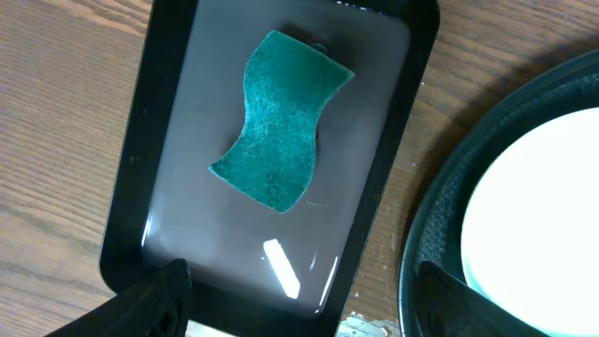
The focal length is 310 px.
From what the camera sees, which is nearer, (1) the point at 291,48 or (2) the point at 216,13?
(1) the point at 291,48

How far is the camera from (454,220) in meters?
0.23

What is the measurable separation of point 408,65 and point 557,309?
0.722 ft

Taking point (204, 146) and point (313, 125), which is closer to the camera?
point (313, 125)

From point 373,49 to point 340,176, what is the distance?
10.1cm

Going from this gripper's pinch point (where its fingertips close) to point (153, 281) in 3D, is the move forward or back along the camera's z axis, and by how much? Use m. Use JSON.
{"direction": "back", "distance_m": 0.019}

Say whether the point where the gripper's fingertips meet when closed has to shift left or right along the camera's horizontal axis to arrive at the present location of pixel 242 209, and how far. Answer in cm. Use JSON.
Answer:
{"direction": "left", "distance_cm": 4.9}

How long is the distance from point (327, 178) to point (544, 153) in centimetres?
16.0

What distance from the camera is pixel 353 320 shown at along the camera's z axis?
25.9 cm

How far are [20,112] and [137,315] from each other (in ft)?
1.01

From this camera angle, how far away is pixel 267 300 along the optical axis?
262 mm

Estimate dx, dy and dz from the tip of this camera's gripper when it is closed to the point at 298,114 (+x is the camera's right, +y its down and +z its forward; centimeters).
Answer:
(-0.2, -7.2, 11.8)

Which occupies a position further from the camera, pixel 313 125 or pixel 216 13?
pixel 216 13

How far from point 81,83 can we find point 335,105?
0.22 m

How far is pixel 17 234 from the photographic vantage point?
28.5 centimetres

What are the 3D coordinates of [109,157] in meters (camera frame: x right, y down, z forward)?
(-0.170, -0.010, 0.266)

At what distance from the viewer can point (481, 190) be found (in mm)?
227

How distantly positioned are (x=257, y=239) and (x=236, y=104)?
11.4cm

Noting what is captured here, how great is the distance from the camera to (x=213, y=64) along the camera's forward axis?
0.807 ft

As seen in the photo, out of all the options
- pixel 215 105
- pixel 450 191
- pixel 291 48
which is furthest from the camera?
pixel 215 105

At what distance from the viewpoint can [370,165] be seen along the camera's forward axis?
241 mm

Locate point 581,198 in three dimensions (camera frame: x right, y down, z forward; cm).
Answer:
(20.7, 2.2, 22.2)

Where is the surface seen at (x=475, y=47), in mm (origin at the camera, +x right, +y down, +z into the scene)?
(130, -91, 225)

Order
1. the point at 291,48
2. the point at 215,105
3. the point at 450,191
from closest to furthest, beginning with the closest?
the point at 291,48 < the point at 450,191 < the point at 215,105

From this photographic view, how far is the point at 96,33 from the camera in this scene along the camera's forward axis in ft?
0.84

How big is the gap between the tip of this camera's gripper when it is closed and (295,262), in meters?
0.17

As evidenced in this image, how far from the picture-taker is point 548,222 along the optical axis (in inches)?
8.91
